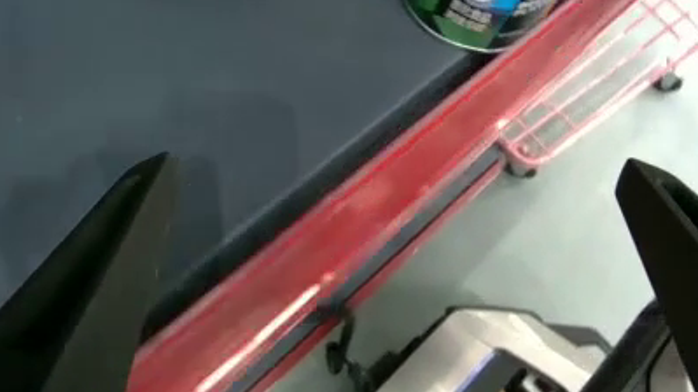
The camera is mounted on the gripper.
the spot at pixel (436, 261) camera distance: 124.3 centimeters
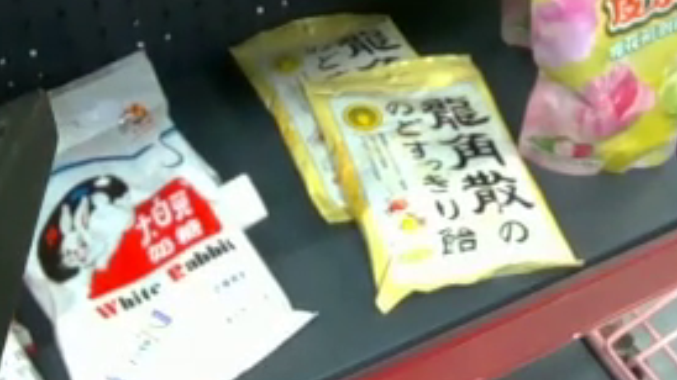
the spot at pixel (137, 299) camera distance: 45.1 centimeters
